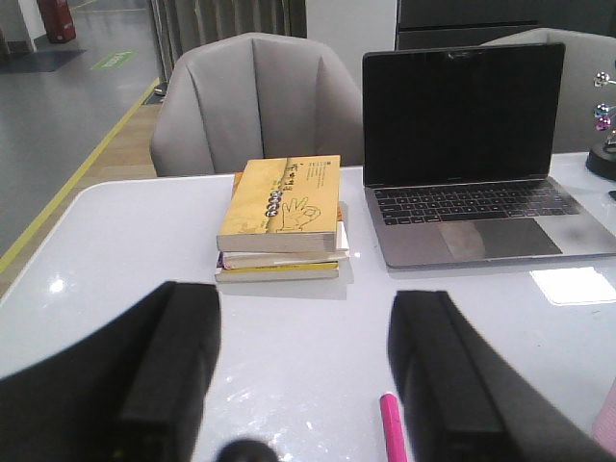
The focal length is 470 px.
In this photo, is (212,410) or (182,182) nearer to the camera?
(212,410)

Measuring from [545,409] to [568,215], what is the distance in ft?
2.225

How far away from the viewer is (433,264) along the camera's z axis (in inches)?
23.17

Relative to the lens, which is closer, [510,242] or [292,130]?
[510,242]

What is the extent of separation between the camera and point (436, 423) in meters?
0.076

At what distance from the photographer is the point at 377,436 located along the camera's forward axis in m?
0.404

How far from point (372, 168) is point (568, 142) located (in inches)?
20.33

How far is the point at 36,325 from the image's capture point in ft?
1.764

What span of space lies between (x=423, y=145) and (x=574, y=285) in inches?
11.67

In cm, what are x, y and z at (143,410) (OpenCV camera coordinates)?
(-2.5, 3.1, 7.3)

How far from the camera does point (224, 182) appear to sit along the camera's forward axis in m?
0.813

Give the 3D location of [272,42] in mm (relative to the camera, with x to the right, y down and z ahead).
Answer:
(-81, -374, 1064)

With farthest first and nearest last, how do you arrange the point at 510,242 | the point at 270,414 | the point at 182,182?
the point at 182,182 → the point at 510,242 → the point at 270,414

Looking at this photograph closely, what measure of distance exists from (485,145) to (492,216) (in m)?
0.136

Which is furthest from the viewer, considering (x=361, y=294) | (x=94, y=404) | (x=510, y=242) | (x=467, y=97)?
(x=467, y=97)

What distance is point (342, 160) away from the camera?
3.440ft

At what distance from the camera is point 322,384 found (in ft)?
1.483

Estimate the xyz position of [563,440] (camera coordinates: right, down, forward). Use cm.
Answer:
(3.5, 3.2, 6.5)

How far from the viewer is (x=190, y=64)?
1031 millimetres

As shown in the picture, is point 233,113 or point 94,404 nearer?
point 94,404

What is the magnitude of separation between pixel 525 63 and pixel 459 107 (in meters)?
0.111

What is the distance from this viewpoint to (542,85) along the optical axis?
2.360 ft

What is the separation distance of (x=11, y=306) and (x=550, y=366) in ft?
1.962
